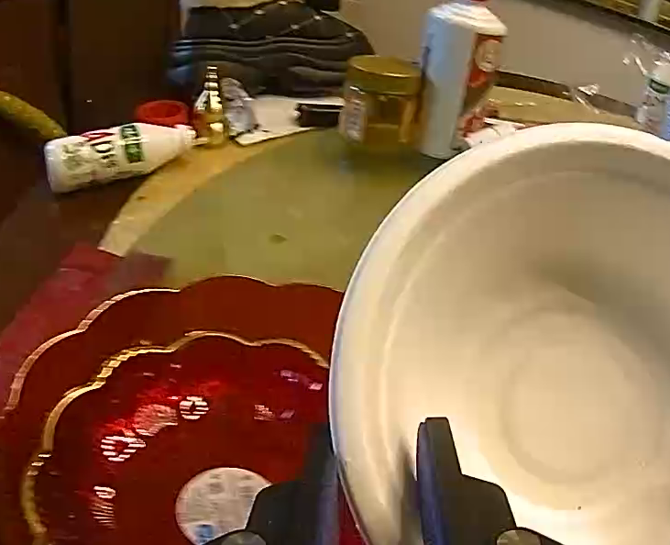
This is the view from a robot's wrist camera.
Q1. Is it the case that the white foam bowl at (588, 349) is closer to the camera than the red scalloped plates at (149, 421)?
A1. Yes.

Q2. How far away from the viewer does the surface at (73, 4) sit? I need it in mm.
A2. Looks like 1134 mm.

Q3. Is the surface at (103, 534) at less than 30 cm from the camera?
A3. Yes.

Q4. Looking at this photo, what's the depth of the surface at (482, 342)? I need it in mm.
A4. Depth: 148 mm.

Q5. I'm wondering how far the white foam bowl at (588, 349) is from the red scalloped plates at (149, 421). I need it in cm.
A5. Somewhere around 18.7 cm.

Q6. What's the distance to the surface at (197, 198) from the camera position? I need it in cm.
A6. 45.2 cm.

